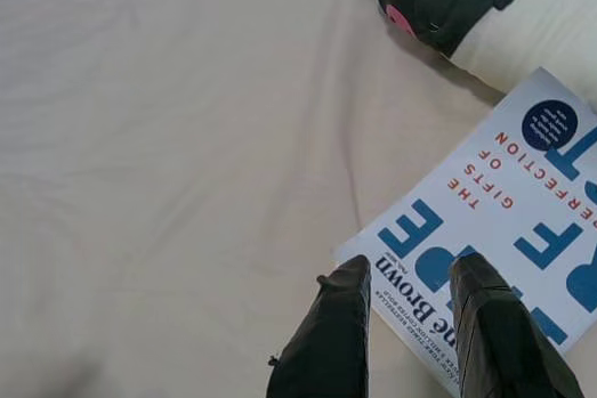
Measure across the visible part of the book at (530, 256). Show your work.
Real size: about 14.0 cm
Edges: (444, 161), (592, 323)
Size in the image = sqrt((592 - 444)^2 + (323 - 161)^2) = 219 px
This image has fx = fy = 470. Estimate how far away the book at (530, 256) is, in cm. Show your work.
Distance from the camera = focal length * real size / size in the image = 470 * 14.0 / 219 = 30.0 cm
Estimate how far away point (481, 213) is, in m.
0.313
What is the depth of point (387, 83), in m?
0.418
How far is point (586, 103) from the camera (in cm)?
29.5
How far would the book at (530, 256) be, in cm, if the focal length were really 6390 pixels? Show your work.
Distance from the camera = focal length * real size / size in the image = 6390 * 14.0 / 219 = 408.5 cm
